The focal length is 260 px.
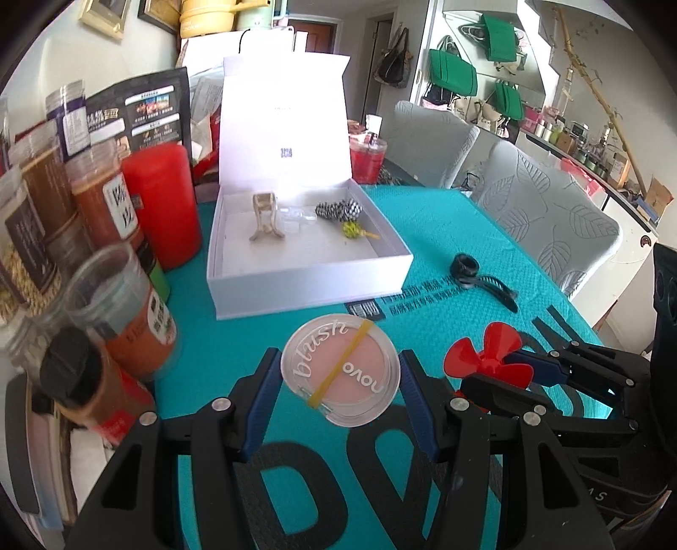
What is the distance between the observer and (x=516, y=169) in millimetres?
527

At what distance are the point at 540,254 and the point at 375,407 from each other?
25.15 inches

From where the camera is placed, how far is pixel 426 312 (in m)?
0.300

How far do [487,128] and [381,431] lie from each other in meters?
2.719

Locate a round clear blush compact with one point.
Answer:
(341, 375)

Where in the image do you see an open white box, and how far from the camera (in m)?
(305, 271), 0.248 m

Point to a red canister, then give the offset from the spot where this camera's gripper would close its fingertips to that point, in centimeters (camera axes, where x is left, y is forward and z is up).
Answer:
(163,207), offset (19.9, 10.9, 12.4)

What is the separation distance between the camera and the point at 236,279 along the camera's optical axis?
22.9cm

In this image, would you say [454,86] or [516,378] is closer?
[516,378]

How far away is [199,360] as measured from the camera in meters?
0.220

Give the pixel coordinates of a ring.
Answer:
(482, 279)

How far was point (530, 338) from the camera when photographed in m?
0.286

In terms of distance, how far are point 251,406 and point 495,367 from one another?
4.74 inches

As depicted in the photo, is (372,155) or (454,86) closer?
(372,155)

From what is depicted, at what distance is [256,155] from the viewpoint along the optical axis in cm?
36.5

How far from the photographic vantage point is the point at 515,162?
0.525 m

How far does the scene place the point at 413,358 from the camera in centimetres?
10.8

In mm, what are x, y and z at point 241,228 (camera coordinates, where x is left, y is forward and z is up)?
(145, 368, 87)

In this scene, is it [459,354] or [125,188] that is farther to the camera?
[125,188]

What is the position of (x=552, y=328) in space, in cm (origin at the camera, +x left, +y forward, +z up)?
(-34.1, 30.2, -6.6)

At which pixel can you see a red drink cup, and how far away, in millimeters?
[367,163], 495 millimeters

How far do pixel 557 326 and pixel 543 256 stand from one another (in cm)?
27.8
